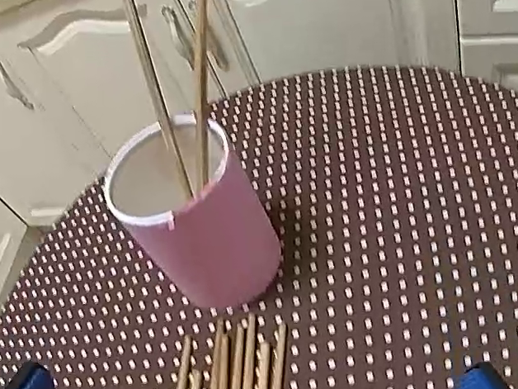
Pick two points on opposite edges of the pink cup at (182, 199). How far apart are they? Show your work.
Physical size ≈ 12.8 cm
Opposite edges: (144, 128), (239, 305)
Size in the image = √((239 − 144)² + (305 − 128)²) = 201 px
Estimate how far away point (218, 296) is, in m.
0.33
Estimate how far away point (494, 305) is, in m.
0.28
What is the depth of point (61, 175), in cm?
114.4
